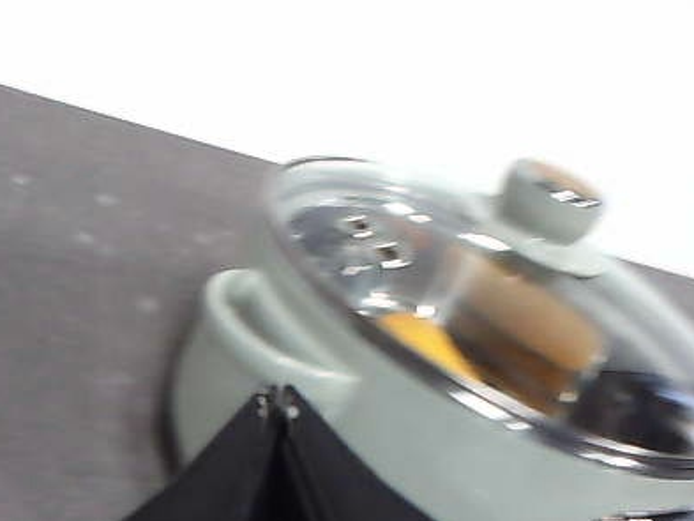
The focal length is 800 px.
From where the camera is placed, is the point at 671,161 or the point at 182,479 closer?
the point at 182,479

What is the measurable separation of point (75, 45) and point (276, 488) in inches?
27.91

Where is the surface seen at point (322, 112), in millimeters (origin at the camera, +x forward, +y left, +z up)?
(850, 26, 158)

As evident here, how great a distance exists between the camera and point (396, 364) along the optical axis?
28.3cm

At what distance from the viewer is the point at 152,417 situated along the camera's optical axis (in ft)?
1.348

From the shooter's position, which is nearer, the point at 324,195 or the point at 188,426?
the point at 188,426

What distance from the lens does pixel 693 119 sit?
98.6 cm

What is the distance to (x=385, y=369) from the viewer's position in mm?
284

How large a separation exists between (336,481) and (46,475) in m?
0.292

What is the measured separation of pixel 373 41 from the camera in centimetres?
82.6

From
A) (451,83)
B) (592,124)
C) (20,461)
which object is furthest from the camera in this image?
(592,124)

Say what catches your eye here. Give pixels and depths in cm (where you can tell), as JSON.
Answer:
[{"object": "yellow-orange corn", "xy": [426, 341]}, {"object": "steamer", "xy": [405, 428], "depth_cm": 28.5}]

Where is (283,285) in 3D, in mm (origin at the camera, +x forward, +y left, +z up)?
(316, 25, -10)

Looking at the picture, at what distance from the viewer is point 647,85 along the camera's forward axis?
94.5 cm

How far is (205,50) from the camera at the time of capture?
0.778m

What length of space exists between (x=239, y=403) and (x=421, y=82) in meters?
0.612

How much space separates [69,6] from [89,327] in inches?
15.36

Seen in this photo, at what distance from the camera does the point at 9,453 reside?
34.9 centimetres
